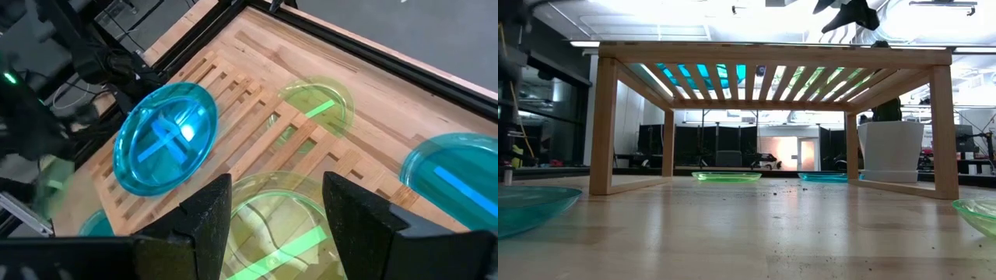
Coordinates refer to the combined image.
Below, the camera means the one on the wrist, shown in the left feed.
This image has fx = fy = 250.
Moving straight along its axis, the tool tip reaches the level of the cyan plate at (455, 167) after 21.6 centimetres.
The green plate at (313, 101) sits 47.4 centimetres from the camera.
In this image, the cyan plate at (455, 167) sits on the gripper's right.
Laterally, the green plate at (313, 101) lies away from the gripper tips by 10.0 centimetres to the right.
